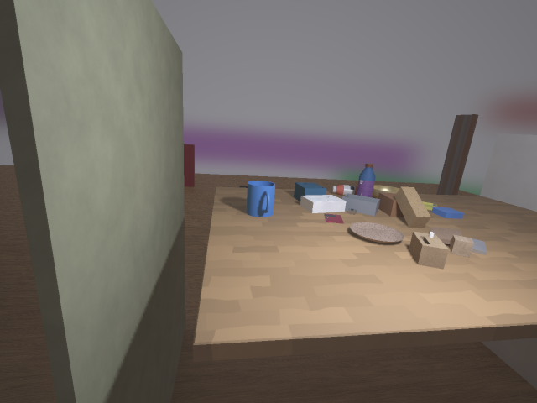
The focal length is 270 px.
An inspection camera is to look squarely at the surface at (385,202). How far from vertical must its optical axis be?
89 deg
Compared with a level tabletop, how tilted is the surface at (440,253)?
89 deg
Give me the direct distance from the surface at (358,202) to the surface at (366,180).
15 cm
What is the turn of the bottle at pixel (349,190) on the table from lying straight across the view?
6 deg
